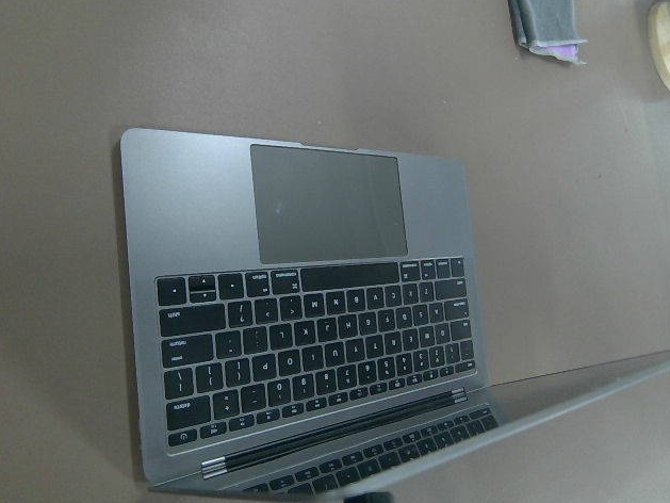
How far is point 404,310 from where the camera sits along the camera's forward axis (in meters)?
0.41

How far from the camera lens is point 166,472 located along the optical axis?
29.2cm

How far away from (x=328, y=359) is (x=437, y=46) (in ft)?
1.04

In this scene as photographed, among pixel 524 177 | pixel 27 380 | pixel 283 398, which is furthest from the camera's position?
pixel 524 177

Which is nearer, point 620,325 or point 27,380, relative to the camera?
point 27,380

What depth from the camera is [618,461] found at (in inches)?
22.95

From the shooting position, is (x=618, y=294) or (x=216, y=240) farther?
(x=618, y=294)

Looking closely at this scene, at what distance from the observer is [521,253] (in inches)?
20.37

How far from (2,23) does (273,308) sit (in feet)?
0.76

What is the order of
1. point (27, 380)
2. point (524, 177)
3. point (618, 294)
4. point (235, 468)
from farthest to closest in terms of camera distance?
1. point (618, 294)
2. point (524, 177)
3. point (235, 468)
4. point (27, 380)

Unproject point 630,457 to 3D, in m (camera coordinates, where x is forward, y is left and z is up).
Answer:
(0.599, -0.359, -0.251)

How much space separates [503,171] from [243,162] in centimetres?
29.6

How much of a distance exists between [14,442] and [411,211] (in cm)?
31.8

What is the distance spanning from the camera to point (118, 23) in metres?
0.31

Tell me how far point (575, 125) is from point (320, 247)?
1.358ft

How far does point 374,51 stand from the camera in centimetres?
43.1

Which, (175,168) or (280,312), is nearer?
(175,168)

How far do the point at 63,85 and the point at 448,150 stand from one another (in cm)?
32.4

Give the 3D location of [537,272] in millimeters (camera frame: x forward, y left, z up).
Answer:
(530, -217, -22)

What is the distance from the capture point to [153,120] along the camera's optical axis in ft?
1.04

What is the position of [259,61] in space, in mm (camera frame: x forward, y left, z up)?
(366, 56, 141)

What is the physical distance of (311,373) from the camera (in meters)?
0.35

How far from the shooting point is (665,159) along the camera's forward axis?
738 mm
